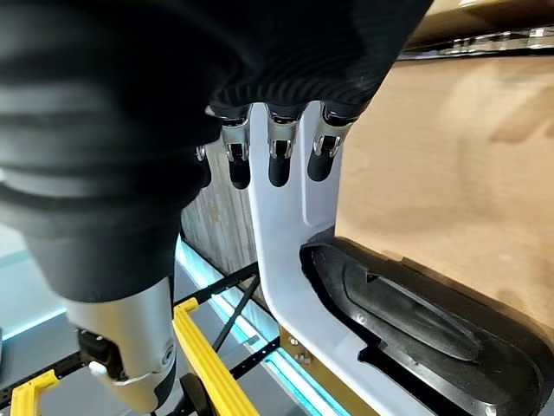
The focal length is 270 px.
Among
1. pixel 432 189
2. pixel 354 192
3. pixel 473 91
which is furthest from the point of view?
pixel 354 192

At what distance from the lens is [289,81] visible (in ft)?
0.24

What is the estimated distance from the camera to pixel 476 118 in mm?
201

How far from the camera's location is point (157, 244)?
6.2 cm

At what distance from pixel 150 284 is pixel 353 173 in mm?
282

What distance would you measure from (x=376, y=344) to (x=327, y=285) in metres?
0.09

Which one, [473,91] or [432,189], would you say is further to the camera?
[432,189]

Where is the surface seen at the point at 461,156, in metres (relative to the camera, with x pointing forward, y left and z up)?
(0.217, -0.156, 0.051)

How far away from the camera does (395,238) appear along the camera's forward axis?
0.29m

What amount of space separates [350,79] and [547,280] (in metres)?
0.23

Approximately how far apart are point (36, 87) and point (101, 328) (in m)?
0.05

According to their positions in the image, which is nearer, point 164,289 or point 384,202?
point 164,289

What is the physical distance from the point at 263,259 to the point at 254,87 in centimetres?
31.2

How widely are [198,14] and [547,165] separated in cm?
23.7

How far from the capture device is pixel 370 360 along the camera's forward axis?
305 mm

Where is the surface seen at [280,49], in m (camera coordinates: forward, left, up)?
(0.060, -0.004, 0.037)

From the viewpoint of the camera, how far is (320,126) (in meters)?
0.13

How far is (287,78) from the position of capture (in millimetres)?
71

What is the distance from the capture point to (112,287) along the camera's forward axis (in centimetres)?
6.1

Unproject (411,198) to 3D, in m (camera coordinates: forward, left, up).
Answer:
(0.262, -0.141, 0.021)

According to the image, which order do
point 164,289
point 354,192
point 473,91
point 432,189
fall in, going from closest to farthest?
point 164,289
point 473,91
point 432,189
point 354,192

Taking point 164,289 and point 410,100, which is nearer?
point 164,289

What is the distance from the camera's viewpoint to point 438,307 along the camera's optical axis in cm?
24.2
